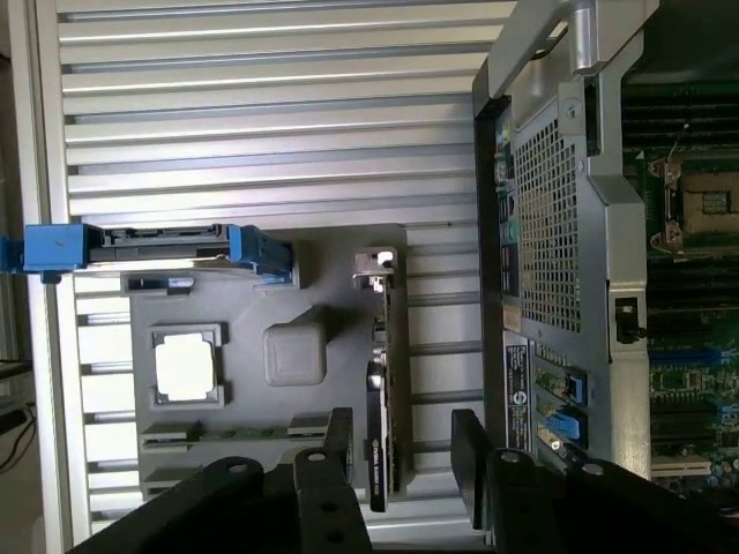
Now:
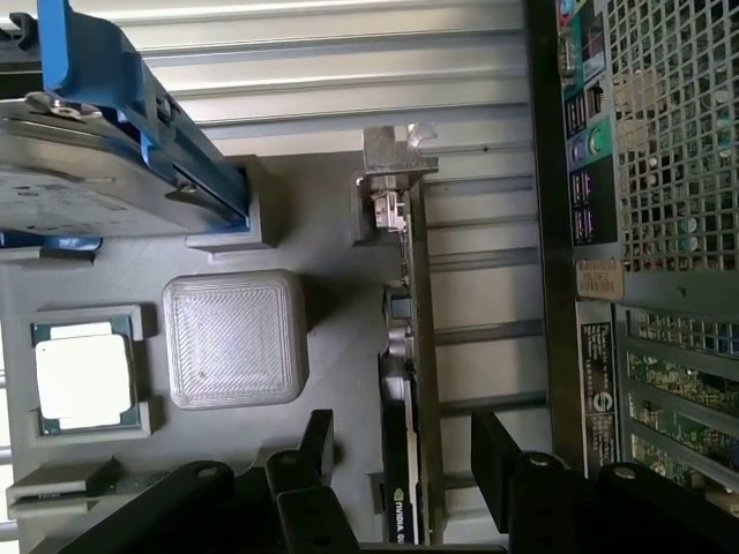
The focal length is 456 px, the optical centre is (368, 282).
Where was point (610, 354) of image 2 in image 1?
[525, 366]
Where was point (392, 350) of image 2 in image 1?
[375, 360]
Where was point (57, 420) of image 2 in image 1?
[166, 394]
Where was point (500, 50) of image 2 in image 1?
[461, 157]
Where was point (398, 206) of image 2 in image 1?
[379, 279]
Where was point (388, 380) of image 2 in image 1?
[372, 377]
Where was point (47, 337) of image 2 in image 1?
[162, 342]
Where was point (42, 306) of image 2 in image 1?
[157, 322]
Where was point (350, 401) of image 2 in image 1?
[352, 390]
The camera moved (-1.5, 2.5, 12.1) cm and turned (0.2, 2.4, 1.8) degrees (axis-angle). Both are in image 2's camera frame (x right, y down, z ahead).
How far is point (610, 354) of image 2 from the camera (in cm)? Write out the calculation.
Match in image 1: (525, 366)
Lens distortion: small
With the camera's turn undone = (525, 366) rotated by (-0.2, -2.4, -1.8) degrees = (507, 362)
Shift in x = 507 - 610 = -103 px
Pixels from centre = 507 - 368 = 139 px
Depth = (focal length * move right - pixels from centre * move ahead) / shift = (456 * (-1.5) - 139 * 12.1) / (-103) = (-684 - 1681.9) / (-103) = -2365.9 / (-103) = 23.0 cm
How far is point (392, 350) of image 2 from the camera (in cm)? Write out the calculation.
Match in image 1: (375, 360)
Lens distortion: small
With the camera's turn undone = (375, 360) rotated by (-0.2, -2.4, -1.8) degrees = (358, 362)
Shift in x = 358 - 392 = -34 px
Pixels from centre = 358 - 368 = -10 px
Depth = (focal length * move right - pixels from centre * move ahead) / shift = (456 * (-1.5) - (-10) * 12.1) / (-34) = (-684 - (-121)) / (-34) = -563 / (-34) = 16.6 cm
